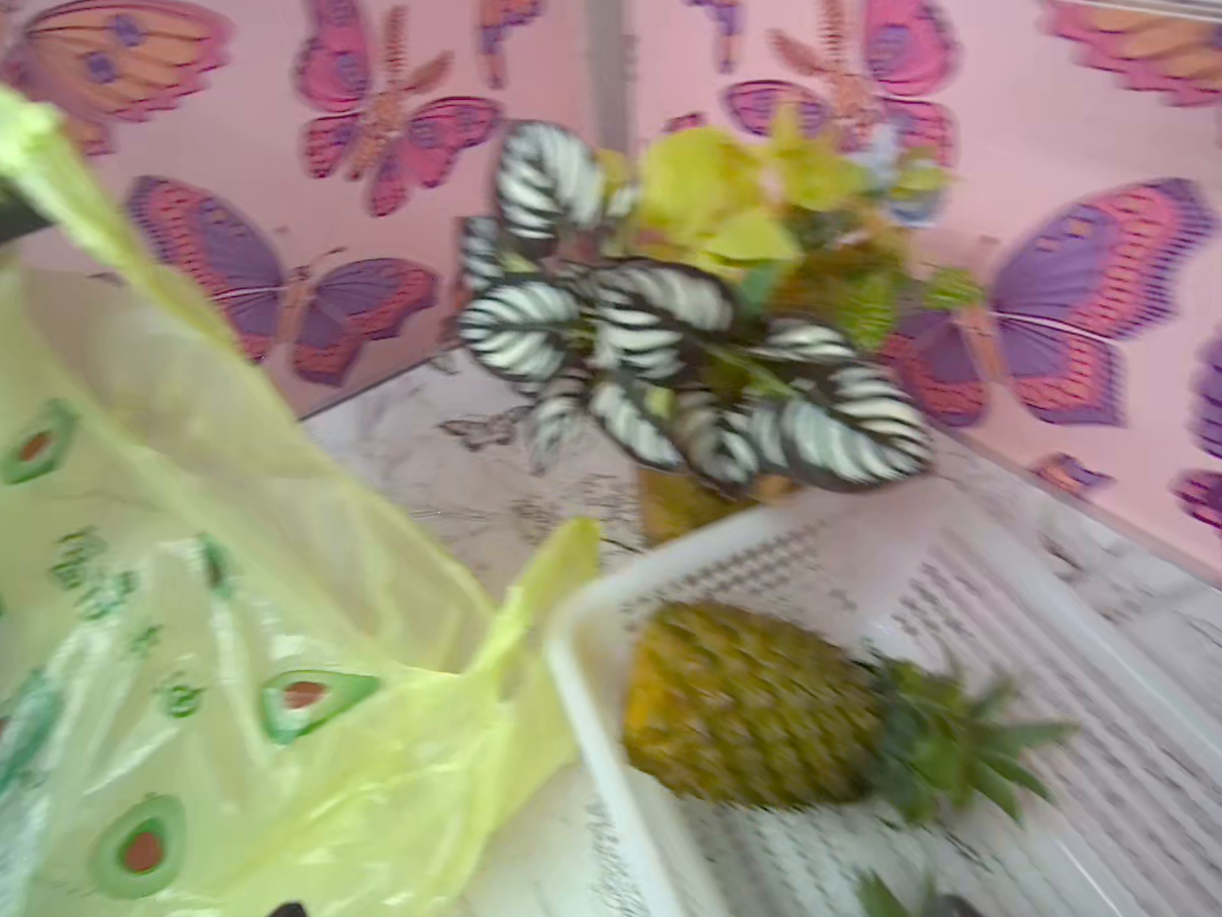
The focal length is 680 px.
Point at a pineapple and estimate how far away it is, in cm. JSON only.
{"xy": [776, 724], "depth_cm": 32.8}
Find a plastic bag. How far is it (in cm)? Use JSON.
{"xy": [245, 714], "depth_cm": 35.4}
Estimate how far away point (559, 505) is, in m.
0.58
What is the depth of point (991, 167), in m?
0.51
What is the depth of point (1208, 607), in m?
0.47
